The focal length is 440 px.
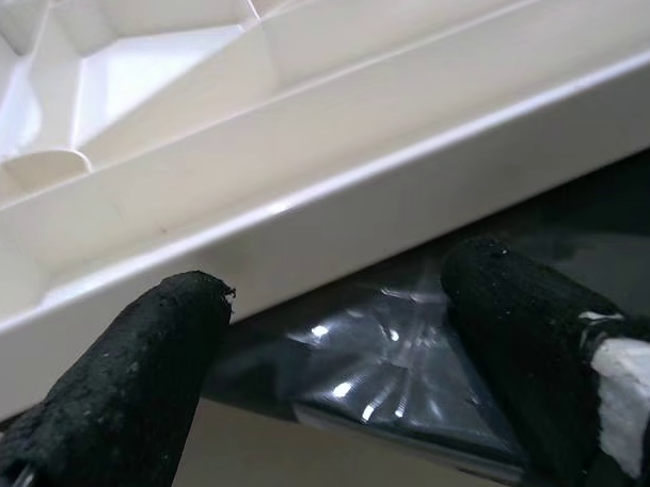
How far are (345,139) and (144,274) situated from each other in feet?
0.225

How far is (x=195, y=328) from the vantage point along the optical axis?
82 mm

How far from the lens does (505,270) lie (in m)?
0.080

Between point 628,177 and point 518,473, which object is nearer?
point 518,473

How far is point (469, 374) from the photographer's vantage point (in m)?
0.105

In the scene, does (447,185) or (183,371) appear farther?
(447,185)

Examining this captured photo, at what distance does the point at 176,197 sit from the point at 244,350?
0.158 feet

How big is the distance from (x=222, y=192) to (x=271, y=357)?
0.165 feet

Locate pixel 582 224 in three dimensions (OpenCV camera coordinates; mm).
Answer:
(70, -5, 117)

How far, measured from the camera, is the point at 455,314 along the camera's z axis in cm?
11.7

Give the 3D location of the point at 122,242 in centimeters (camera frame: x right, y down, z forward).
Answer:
(-6.0, 0.0, 12.8)

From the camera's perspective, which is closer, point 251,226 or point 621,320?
point 621,320

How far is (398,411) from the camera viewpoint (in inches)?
4.06

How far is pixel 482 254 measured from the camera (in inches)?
3.42

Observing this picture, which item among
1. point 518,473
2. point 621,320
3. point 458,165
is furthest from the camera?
point 458,165

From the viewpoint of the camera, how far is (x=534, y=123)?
0.349ft

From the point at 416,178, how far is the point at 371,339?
4.5cm

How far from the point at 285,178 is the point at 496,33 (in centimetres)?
7.5

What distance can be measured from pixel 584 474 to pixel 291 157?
0.101m

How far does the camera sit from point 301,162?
131 mm

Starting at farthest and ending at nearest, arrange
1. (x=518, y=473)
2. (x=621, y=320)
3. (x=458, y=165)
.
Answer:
(x=458, y=165)
(x=518, y=473)
(x=621, y=320)

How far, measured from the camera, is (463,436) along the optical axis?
3.80 inches

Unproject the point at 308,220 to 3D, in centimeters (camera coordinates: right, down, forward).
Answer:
(-0.4, -0.6, 10.4)
